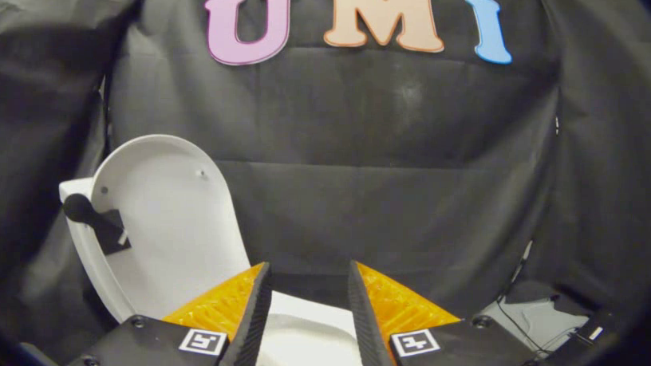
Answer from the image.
How far back from the lens is pixel (155,50)? Give it in cm.
Answer:
From the viewpoint of this photo, pixel (155,50) is 61.4 cm away.
What's the depth to the black cloth wall at (393,156)? Give it in cm.
Answer:
Measured from the camera, the black cloth wall at (393,156) is 72.3 cm away.
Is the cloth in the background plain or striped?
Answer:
Plain
If I'm looking through this camera, how far away is pixel (262,187)? Give it in cm.
Answer:
The estimated depth of pixel (262,187) from the camera is 75.8 cm.
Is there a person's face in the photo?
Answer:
No, there is no face in the photo.
How far would I have to move to get from the black cloth wall at (393,156) to pixel (179,73) in a straight line? Give it in cm.
Answer:
In the real scene, the black cloth wall at (393,156) and pixel (179,73) are separated by 72.0 cm, point to point.
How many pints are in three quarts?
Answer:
There are six pints in three quarts.
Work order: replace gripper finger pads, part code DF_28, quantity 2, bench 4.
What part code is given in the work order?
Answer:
The part code is DF_28.
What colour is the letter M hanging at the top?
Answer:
Light orange
